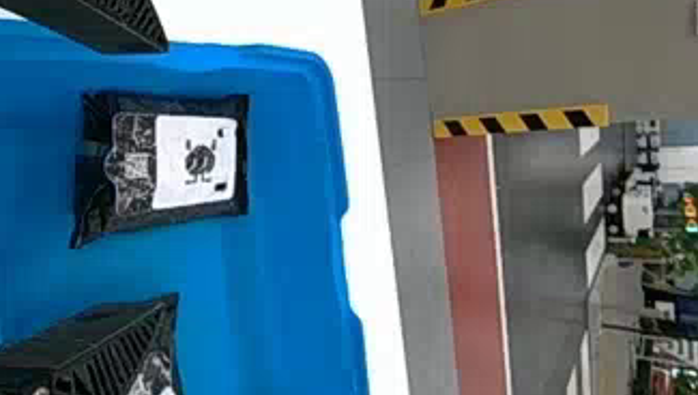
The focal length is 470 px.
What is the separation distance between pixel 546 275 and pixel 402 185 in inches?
115.17

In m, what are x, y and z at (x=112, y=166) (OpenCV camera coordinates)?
(-0.122, -0.016, 0.235)

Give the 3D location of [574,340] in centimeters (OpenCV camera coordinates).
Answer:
(261.6, 165.9, 554.0)

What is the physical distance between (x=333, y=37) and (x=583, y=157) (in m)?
6.707

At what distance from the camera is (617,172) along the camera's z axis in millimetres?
9526

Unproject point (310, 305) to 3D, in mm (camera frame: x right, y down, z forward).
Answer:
(-31, 85, 368)

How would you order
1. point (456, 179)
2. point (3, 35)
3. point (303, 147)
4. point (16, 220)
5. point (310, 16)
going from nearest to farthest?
point (3, 35) → point (16, 220) → point (303, 147) → point (310, 16) → point (456, 179)

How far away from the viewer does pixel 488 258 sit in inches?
126.17

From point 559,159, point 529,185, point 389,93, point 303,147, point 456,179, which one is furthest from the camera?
point 559,159

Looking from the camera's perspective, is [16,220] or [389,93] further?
[389,93]

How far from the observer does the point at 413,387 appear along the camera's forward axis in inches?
89.05

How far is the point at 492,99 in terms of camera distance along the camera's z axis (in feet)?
7.249

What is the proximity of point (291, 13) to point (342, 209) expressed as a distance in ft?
0.643

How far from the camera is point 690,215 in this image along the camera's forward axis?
8.231 metres

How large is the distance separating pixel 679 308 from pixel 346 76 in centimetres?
1082.9

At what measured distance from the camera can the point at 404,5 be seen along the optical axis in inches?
86.41

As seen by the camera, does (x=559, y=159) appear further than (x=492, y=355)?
Yes

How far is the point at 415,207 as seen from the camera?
2.288 meters

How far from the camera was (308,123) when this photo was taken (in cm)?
34.0

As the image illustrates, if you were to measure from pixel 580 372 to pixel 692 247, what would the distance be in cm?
370.1

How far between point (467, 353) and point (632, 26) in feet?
6.387

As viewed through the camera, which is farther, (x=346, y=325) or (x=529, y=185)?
(x=529, y=185)

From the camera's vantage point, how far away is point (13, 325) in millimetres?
241
